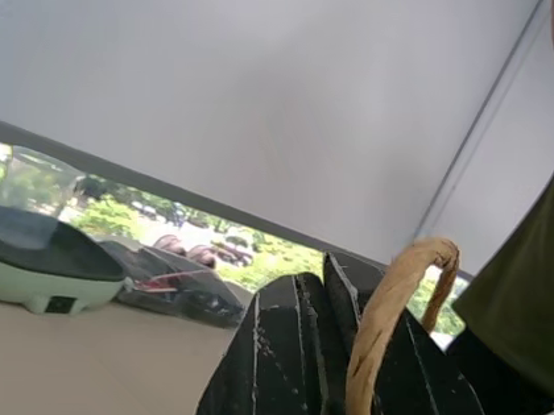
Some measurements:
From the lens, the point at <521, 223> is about 94.4 cm away.
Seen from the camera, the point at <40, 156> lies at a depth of 53.9 cm.
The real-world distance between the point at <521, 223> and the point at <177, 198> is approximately 61.6 cm.
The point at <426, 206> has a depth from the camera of 141.8 cm.
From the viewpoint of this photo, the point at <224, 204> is 98.1 cm away.
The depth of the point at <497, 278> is 92.1 cm.
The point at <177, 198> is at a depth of 90.5 cm.
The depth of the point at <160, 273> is 61.7 cm.
